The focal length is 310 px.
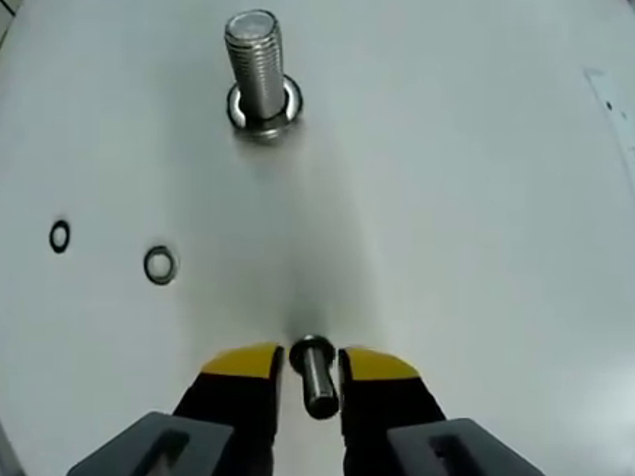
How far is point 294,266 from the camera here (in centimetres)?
13.8

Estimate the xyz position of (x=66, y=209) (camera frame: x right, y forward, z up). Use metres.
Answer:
(-0.142, 0.132, 0.013)

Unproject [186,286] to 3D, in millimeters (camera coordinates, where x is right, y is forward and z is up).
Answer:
(-60, 133, -23)

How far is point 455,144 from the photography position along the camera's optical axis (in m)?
0.151

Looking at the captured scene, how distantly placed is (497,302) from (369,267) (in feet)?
0.249

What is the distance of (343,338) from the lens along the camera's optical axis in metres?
0.136

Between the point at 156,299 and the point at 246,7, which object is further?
the point at 246,7

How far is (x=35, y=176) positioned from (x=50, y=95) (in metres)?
0.064

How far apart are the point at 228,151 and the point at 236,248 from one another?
0.048 metres

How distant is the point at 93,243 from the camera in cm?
13.2

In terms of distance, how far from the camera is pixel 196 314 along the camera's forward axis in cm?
13.2

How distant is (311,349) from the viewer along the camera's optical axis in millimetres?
130

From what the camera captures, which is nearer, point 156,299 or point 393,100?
point 156,299

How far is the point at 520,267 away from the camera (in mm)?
146

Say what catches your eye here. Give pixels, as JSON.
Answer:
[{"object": "small bolt", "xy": [314, 372]}]

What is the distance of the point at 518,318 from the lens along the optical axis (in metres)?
0.143

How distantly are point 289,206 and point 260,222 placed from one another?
0.050ft
